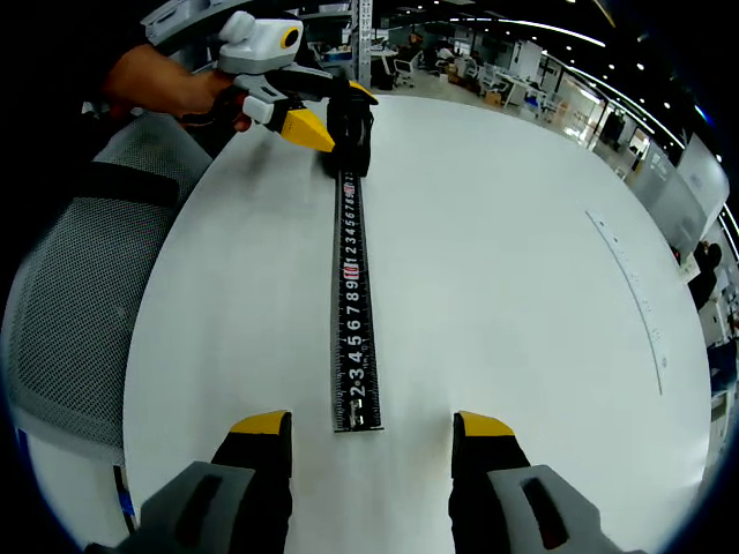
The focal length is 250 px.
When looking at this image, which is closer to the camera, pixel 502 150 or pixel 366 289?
pixel 366 289

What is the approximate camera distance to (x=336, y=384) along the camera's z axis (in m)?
0.133

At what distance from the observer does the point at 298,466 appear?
12.0 centimetres

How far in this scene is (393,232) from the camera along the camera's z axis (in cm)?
20.7

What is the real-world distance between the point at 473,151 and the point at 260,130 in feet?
1.212

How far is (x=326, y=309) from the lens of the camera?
17.1cm

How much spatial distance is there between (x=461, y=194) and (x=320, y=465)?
276 millimetres

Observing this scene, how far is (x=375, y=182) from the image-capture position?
24.2 centimetres

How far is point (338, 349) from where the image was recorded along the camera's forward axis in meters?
0.143

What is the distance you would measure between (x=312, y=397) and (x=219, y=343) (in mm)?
83

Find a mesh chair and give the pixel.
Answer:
(69, 300)

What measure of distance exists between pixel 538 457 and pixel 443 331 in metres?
0.127

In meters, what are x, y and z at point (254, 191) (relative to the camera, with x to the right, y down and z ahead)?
(-0.136, -0.118, 0.239)

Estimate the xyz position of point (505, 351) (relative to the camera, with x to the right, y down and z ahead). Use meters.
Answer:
(0.097, 0.043, 0.158)

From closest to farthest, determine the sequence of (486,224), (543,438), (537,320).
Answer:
(543,438) → (537,320) → (486,224)

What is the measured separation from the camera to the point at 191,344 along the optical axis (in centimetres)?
15.3

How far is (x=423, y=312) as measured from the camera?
17.2cm

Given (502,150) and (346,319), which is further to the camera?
(502,150)
